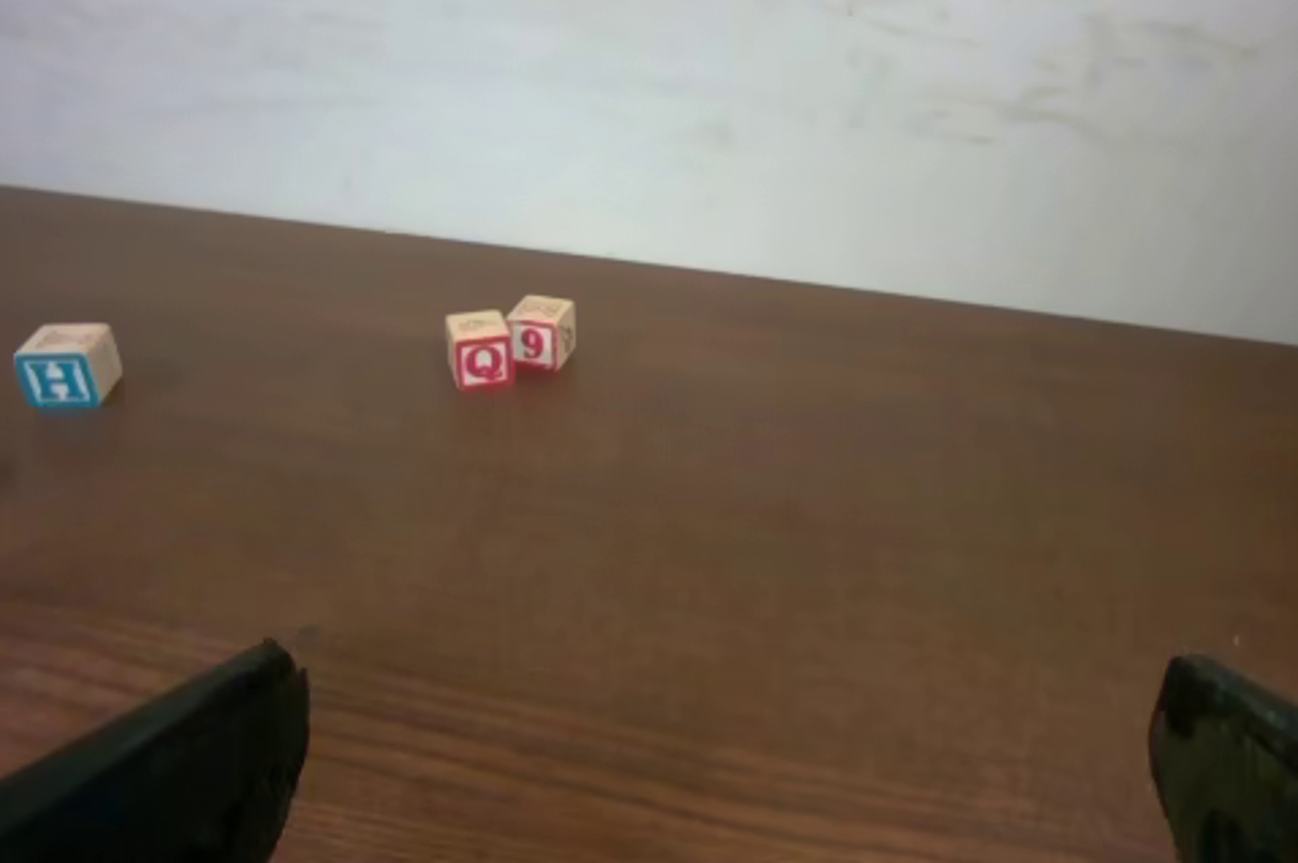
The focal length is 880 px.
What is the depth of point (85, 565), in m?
0.33
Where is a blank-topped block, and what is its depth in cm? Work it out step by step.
Location: (66, 359)
Endpoints: (69, 324), (69, 405)
Span in the image = 405 − 324 = 81 px
Actual span ≈ 3.9 cm
Distance from the camera = focal length × actual span ÷ span in the image = 880 × 3.9 ÷ 81 = 42.4 cm
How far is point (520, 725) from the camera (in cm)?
28.9
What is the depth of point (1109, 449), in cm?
46.4
